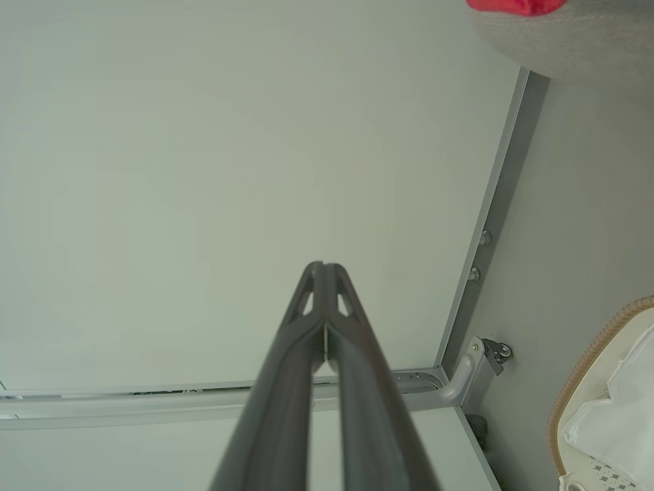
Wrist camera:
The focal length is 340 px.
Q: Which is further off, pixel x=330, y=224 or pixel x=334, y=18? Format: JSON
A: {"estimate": "pixel x=330, y=224"}
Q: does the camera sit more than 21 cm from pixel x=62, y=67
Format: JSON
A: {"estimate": true}
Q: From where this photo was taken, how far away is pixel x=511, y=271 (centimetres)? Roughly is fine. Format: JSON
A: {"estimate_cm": 74}
